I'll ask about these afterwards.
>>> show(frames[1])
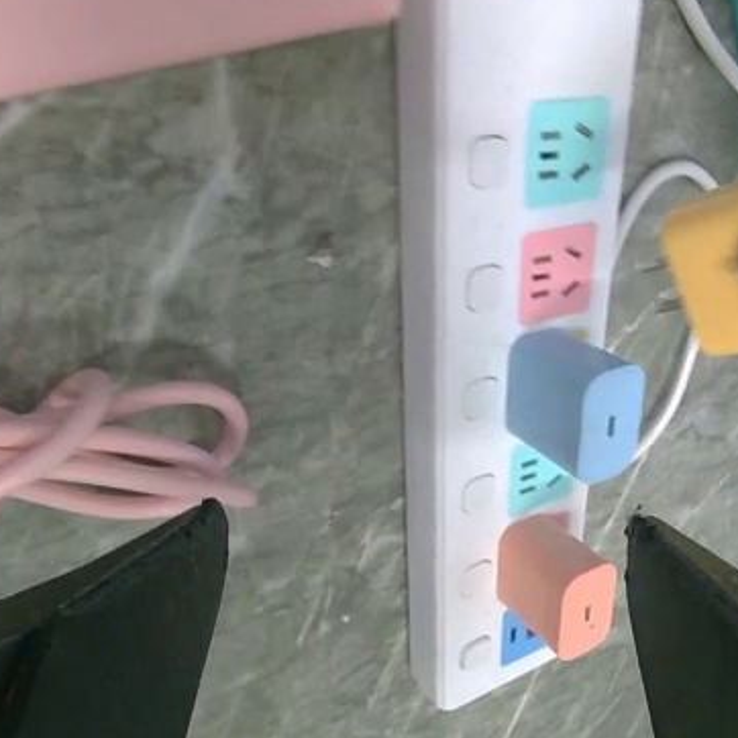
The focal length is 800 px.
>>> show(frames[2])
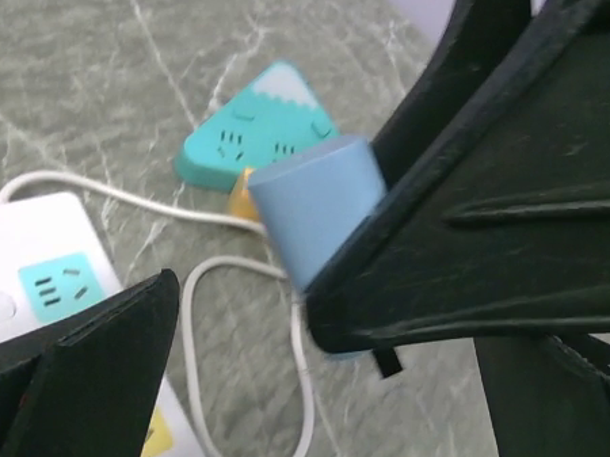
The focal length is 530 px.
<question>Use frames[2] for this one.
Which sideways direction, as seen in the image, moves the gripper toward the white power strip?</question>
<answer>left</answer>
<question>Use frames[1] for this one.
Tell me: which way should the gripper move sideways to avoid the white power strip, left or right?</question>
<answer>left</answer>
